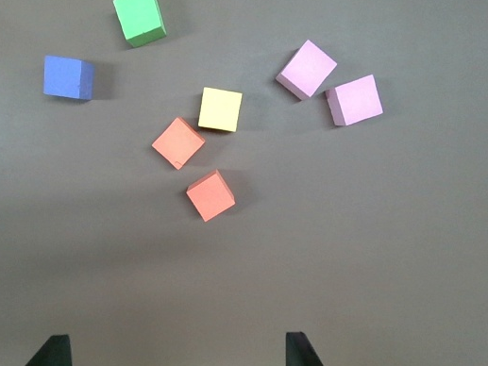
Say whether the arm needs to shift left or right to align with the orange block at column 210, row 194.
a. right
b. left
a.
